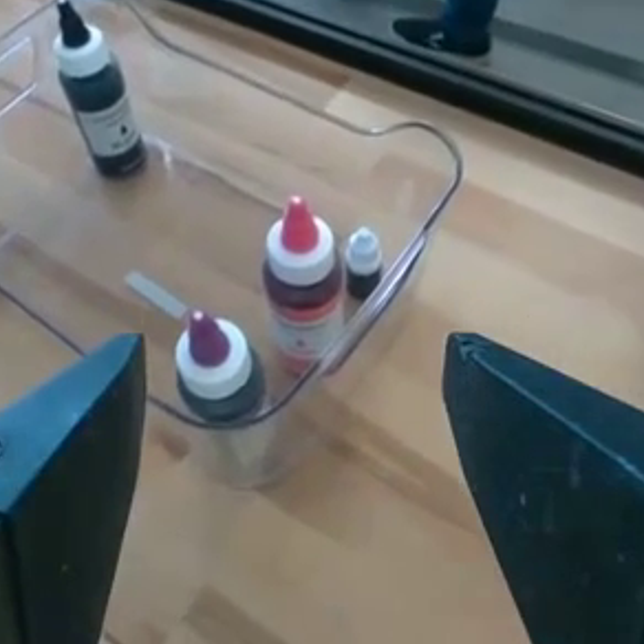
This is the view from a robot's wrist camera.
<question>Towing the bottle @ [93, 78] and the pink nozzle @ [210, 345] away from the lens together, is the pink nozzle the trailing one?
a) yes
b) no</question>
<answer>a</answer>
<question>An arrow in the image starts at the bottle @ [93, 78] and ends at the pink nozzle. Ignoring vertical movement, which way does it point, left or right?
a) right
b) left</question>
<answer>a</answer>
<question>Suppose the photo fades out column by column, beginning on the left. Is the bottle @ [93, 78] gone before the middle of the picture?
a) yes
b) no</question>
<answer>a</answer>
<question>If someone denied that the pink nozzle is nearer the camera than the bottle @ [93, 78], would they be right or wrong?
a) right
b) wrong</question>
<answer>b</answer>
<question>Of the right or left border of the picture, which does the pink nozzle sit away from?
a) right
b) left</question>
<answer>a</answer>
